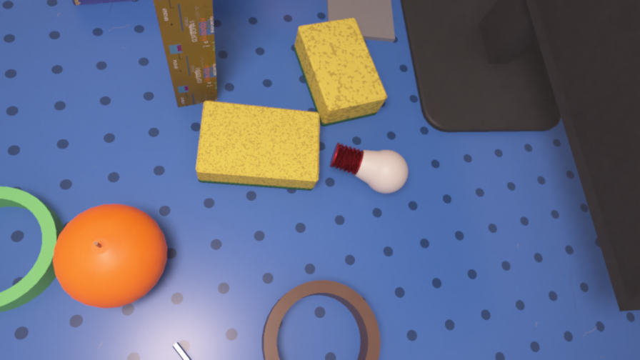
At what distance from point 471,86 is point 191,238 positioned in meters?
0.34

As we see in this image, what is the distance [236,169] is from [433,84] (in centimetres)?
24.0

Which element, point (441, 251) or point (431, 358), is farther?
point (441, 251)

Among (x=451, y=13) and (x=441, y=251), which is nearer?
(x=441, y=251)

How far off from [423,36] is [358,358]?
35.0 centimetres

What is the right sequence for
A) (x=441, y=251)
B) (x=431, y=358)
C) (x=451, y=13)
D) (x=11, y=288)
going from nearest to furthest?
(x=11, y=288) → (x=431, y=358) → (x=441, y=251) → (x=451, y=13)

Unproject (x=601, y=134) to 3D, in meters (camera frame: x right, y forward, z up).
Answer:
(0.222, 0.346, 0.036)

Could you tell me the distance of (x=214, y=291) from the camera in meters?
0.38

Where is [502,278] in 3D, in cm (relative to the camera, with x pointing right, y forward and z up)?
(17.9, 43.2, -9.7)

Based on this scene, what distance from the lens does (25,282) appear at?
331 mm

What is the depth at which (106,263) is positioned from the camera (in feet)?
0.99

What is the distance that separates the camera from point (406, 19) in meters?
0.51

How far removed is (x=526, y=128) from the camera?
1.599 feet

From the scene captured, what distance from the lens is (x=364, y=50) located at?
17.51 inches

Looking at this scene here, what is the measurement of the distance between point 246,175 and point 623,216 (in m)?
0.30

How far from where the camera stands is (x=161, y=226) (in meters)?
0.39

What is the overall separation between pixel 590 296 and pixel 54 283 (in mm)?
497

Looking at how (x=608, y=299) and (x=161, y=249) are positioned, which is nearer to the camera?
(x=161, y=249)

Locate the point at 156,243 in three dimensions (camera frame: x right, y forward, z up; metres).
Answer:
(-0.123, 0.329, -0.047)

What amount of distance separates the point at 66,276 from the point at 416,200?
309 millimetres

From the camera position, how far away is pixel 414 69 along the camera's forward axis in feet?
1.61

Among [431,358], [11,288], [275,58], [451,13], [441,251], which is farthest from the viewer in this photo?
[451,13]

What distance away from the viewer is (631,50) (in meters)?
0.32
